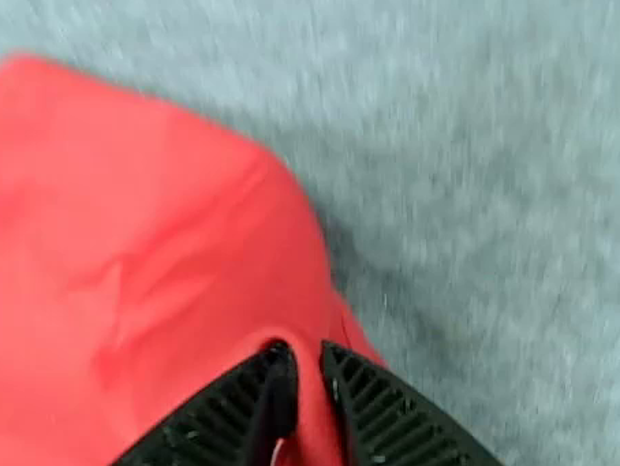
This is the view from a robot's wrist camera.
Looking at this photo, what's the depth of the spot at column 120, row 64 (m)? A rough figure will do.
0.33
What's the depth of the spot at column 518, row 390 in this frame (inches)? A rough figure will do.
12
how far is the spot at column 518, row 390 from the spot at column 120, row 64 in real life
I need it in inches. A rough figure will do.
10
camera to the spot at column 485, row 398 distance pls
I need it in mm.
305
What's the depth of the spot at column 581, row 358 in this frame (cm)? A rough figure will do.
31
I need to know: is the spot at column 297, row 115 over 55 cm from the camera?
No
